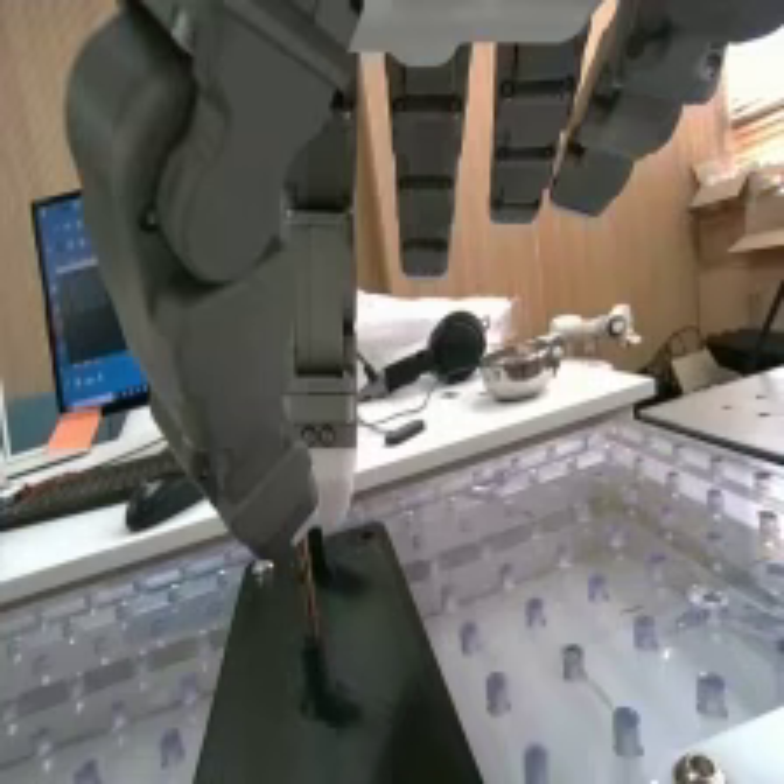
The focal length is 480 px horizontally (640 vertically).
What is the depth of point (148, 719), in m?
0.16
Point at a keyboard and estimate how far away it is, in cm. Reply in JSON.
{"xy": [103, 484], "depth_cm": 72.6}
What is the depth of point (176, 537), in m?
0.54
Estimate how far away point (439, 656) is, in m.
0.16
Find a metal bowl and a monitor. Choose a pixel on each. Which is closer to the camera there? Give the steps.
Metal bowl: at (519, 372), depth ≈ 68.2 cm
Monitor: at (92, 362), depth ≈ 88.2 cm
Depths: 68.2 < 88.2
Closer: metal bowl
